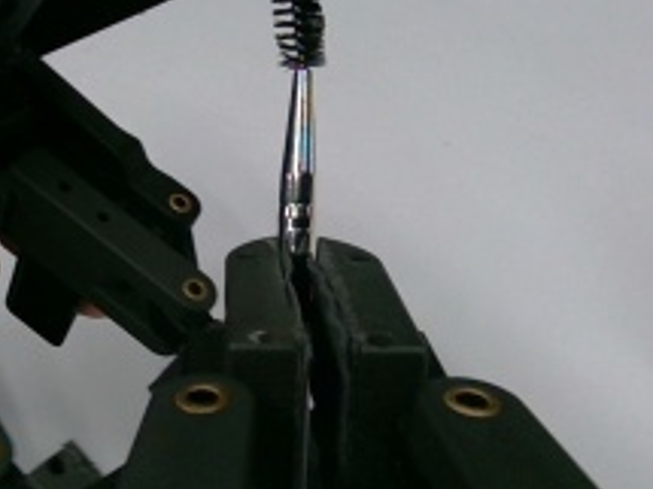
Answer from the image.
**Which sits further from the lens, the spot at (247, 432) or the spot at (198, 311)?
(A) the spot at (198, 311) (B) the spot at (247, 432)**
(A) the spot at (198, 311)

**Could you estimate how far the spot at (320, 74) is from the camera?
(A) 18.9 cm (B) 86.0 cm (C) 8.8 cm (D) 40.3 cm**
(D) 40.3 cm

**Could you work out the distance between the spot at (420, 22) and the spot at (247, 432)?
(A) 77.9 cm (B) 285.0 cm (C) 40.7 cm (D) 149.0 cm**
(C) 40.7 cm

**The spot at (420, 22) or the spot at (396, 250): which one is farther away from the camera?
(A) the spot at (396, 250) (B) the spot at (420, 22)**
(B) the spot at (420, 22)

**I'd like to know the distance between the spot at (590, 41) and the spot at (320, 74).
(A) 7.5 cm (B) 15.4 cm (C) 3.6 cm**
(B) 15.4 cm

